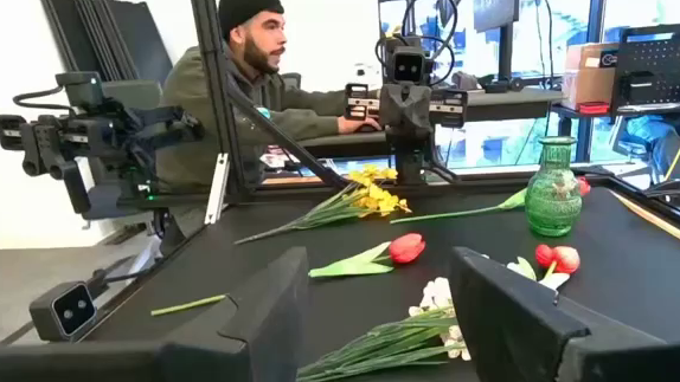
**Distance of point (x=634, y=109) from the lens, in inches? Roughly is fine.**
79

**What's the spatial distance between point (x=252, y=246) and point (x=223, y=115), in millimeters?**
303

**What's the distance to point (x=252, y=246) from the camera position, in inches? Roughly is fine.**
23

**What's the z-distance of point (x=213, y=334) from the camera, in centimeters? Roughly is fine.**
6

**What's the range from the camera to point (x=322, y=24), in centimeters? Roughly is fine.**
314

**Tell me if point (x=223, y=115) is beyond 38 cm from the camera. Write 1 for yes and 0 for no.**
1

